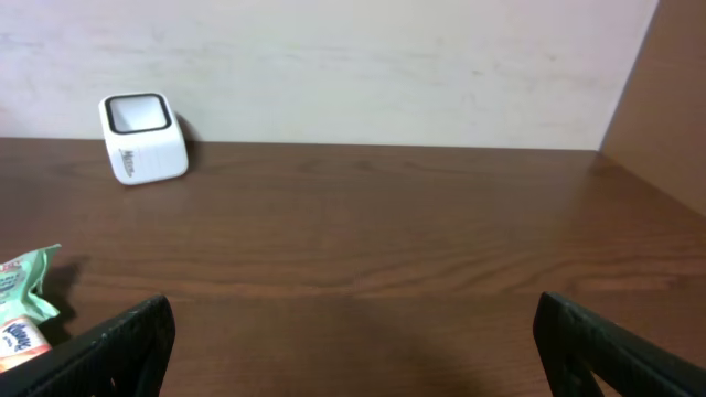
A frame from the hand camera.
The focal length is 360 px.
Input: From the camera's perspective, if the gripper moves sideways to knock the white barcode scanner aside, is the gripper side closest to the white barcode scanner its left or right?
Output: left
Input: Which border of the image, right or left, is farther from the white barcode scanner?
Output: right
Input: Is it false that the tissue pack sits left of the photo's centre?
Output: no
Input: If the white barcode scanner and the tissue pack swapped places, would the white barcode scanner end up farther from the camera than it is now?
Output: no
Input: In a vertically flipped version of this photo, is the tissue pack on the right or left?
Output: left
